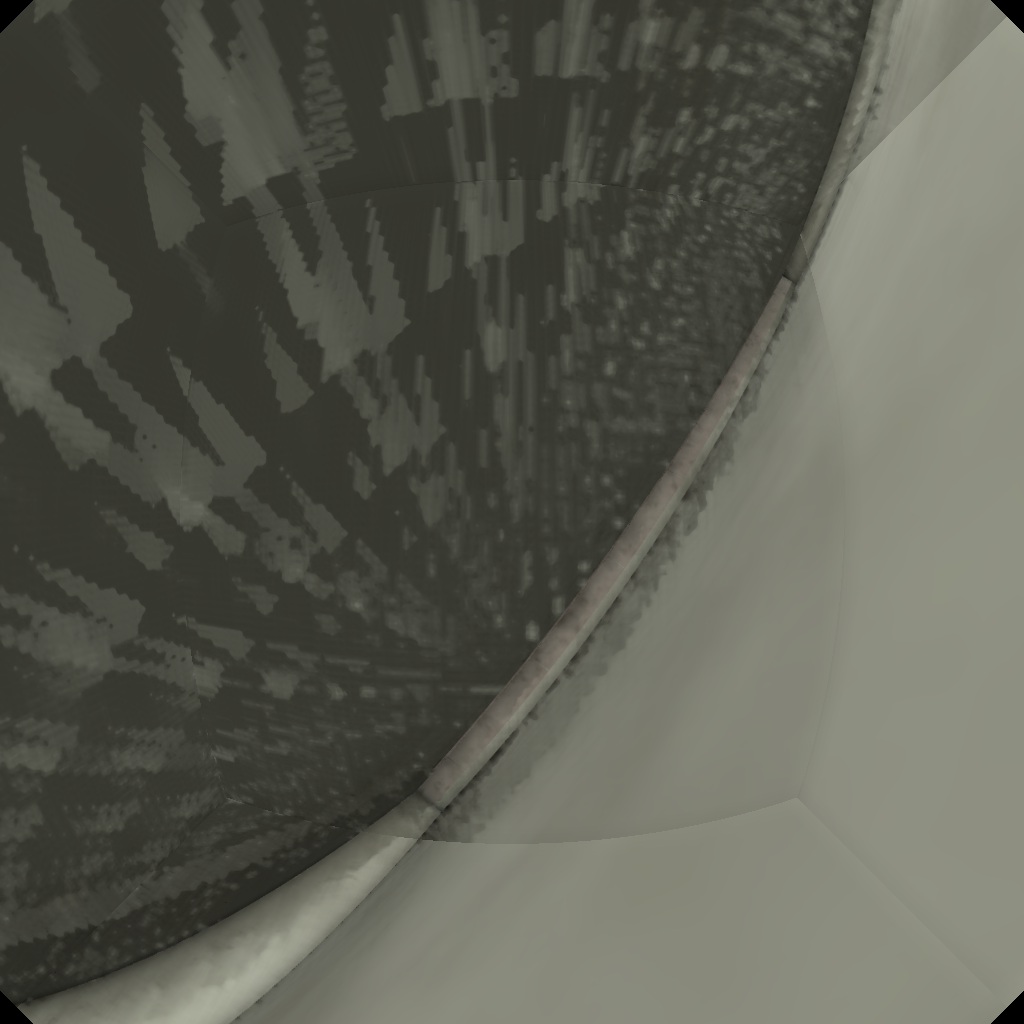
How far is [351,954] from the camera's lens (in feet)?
0.421

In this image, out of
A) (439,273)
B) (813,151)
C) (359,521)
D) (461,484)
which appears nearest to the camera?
(439,273)

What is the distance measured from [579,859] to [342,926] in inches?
21.80

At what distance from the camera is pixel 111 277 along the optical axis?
33 mm

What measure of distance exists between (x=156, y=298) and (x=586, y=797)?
13.5 cm

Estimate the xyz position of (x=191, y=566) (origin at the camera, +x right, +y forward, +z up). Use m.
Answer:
(-0.072, 0.075, -0.012)

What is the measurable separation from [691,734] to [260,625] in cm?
11.6

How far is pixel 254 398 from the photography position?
0.069m

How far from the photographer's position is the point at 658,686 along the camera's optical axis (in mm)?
110

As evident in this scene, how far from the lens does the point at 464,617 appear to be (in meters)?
0.296

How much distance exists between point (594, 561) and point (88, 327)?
1001 millimetres

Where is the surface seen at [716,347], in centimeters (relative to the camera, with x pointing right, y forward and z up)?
(37.6, 67.5, 30.3)

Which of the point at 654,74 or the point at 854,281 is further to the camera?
the point at 854,281

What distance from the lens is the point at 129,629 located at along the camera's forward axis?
6.5 cm

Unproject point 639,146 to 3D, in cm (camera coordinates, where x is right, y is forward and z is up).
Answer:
(4.8, 11.2, 13.8)

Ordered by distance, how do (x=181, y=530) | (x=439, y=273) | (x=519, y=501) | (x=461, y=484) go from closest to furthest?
1. (x=181, y=530)
2. (x=439, y=273)
3. (x=461, y=484)
4. (x=519, y=501)

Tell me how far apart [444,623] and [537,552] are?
13.1cm

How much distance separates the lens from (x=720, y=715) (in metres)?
0.059

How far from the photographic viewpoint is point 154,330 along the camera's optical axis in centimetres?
4.4

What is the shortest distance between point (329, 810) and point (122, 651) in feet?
1.249

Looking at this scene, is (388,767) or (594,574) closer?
(388,767)

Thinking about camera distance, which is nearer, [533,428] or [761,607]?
[761,607]

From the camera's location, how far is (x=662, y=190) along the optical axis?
5.83 inches
